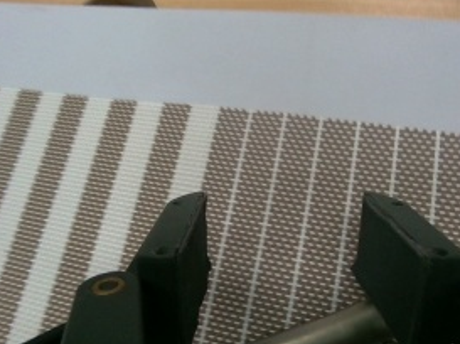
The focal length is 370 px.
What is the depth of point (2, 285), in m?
0.132
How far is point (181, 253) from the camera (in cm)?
7.4
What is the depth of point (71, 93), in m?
0.151
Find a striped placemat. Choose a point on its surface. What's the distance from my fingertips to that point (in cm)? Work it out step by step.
Where the fingertips would meet: at (280, 228), depth ≈ 11.2 cm
Striped placemat: at (41, 176), depth ≈ 14.2 cm
Ahead = object depth − fingertip depth = 14.2 − 11.2 = 3.0 cm
Right of the fingertips ≈ -9.1 cm
Down from the fingertips ≈ -1.8 cm
Straight-line distance = √(ahead² + right² + down²) = √(3.0² + (-9.1)² + (-1.8)²) = 9.7 cm
